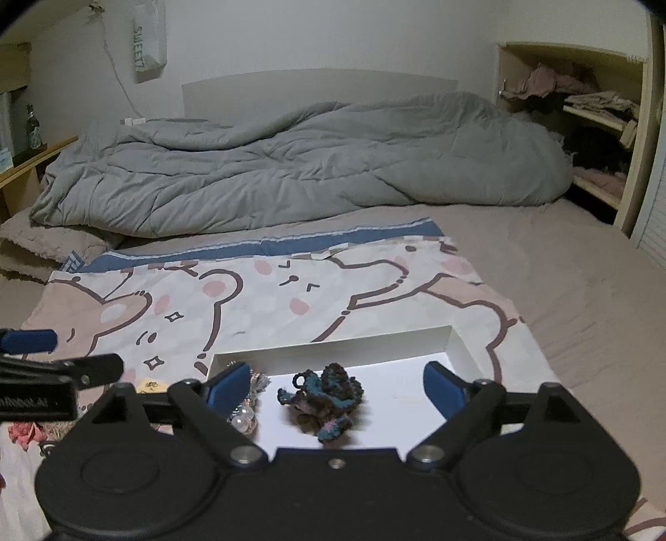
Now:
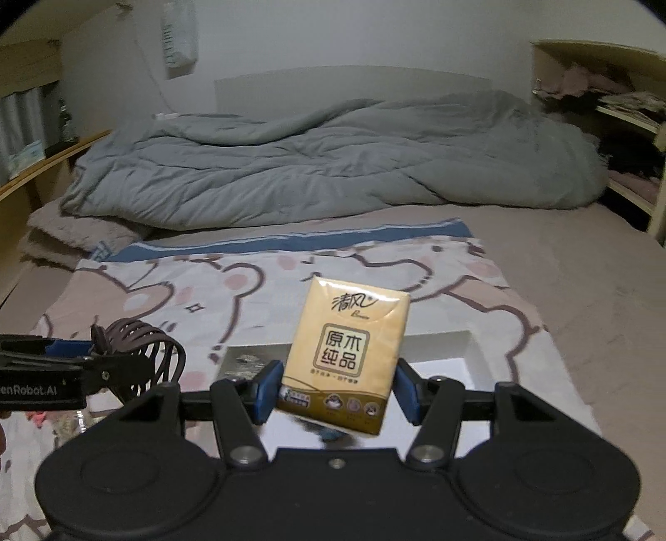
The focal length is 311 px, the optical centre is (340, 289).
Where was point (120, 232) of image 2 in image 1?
[91, 241]
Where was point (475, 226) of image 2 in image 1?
[446, 225]
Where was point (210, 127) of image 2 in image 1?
[179, 132]
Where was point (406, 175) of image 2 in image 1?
[376, 177]
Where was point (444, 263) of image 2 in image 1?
[418, 262]
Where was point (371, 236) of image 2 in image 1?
[344, 239]
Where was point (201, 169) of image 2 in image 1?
[171, 175]
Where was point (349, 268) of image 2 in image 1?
[326, 271]
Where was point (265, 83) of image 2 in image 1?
[233, 86]
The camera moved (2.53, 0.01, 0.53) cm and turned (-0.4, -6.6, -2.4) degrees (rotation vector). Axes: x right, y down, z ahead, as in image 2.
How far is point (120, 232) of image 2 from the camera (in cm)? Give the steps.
In image 1: (91, 241)
Lens distortion: too large to triangulate
Depth by eye ≈ 69.9 cm
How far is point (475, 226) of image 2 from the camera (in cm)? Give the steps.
In image 1: (446, 225)
Lens distortion: too large to triangulate
Depth by eye ≈ 68.9 cm
